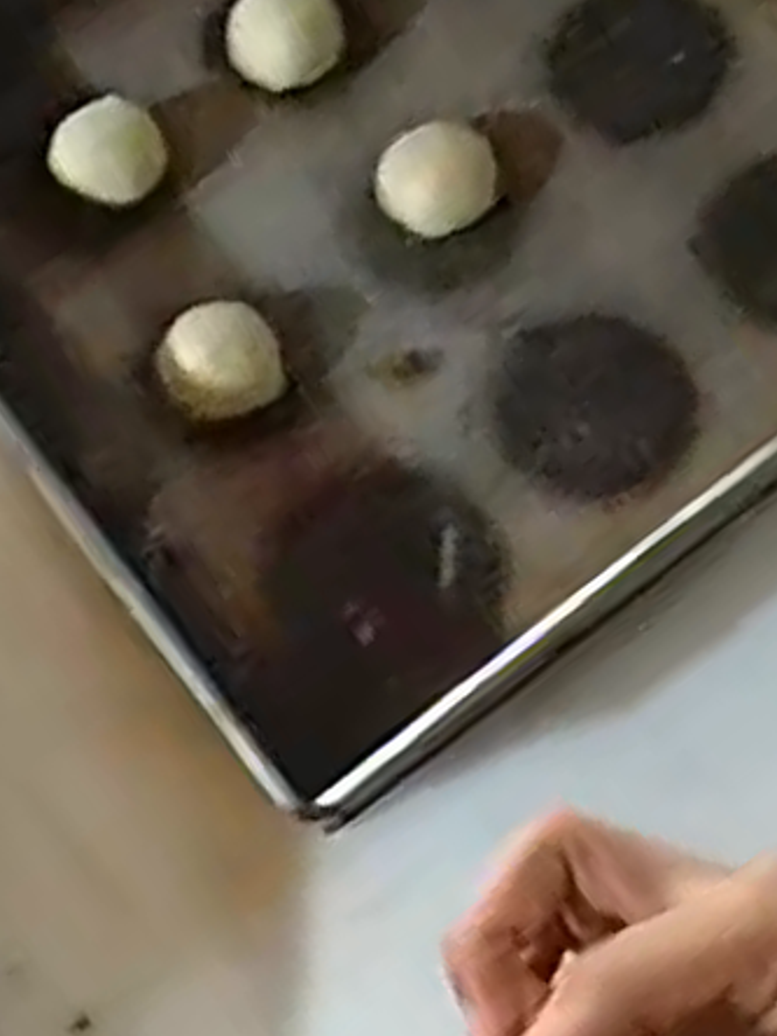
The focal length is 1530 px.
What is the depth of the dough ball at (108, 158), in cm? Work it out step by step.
Edge pixels: (47, 151), (168, 151)
Actual span: about 5.5 cm
Apparent span = 168 - 47 = 121 px
Distance = focal length * actual span / apparent span = 1530 * 5.5 / 121 = 69.5 cm
